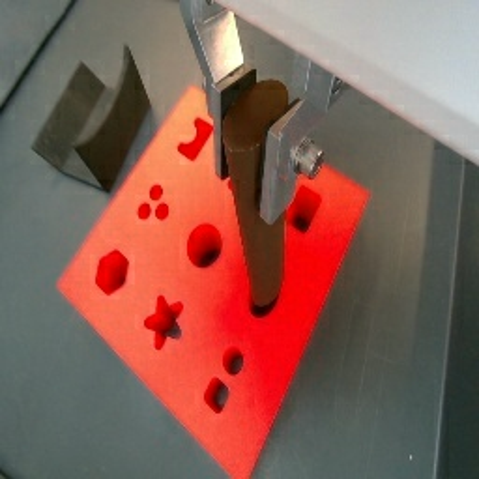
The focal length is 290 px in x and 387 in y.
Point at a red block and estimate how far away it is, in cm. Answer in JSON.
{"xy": [225, 373], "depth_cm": 25.0}
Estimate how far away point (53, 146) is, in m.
0.39
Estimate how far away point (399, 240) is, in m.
0.32
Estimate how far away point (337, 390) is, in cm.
28.0
